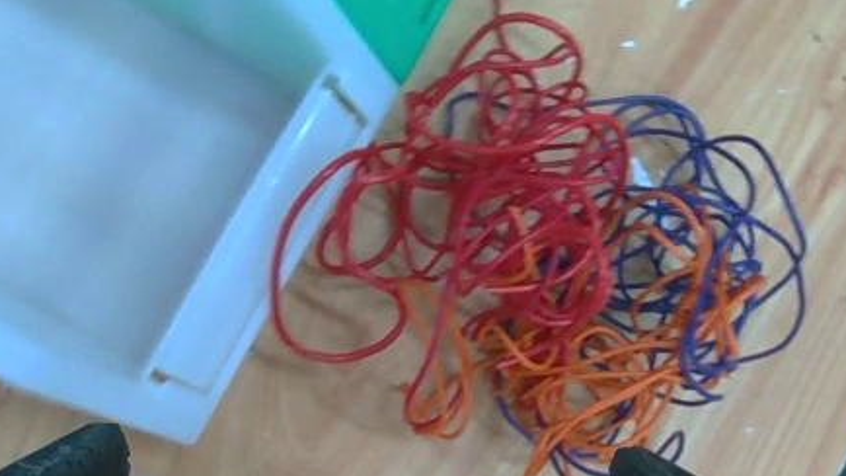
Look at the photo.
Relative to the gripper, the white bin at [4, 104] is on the left.
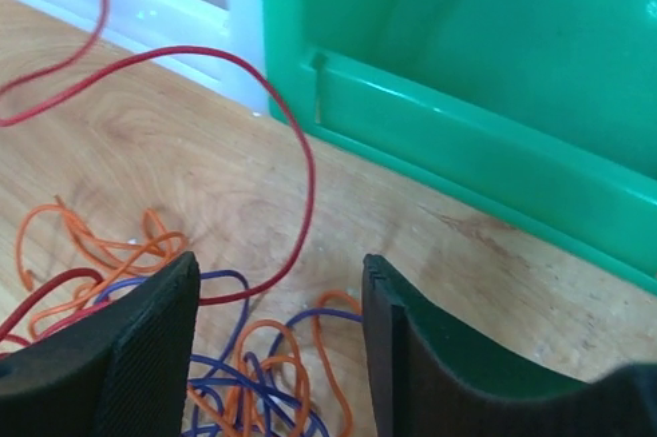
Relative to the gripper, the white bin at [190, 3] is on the left.
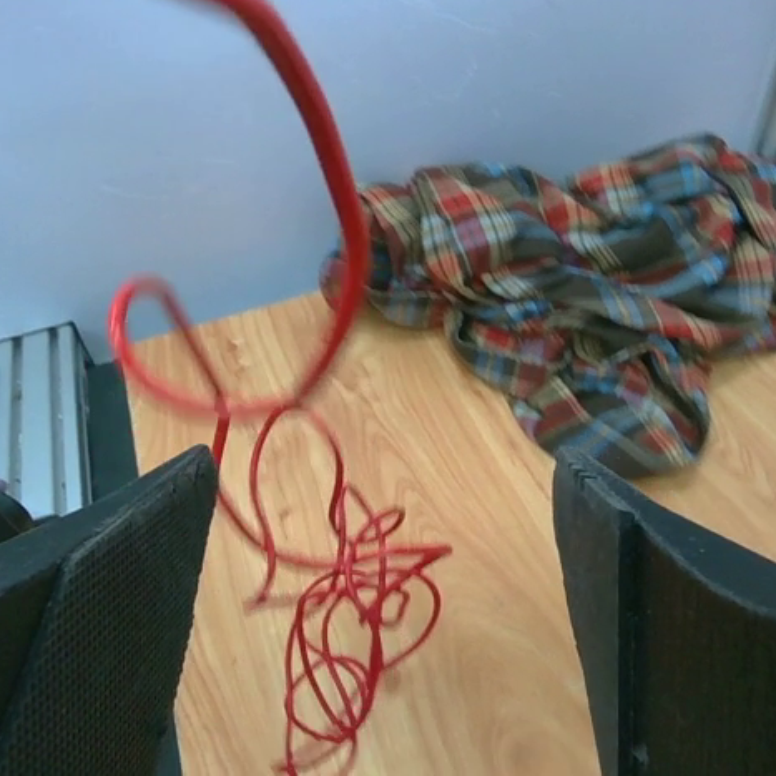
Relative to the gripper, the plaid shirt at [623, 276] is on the right.
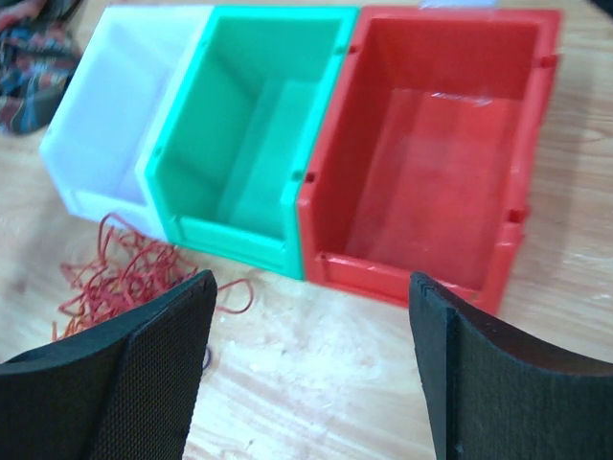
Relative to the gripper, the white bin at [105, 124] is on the left.
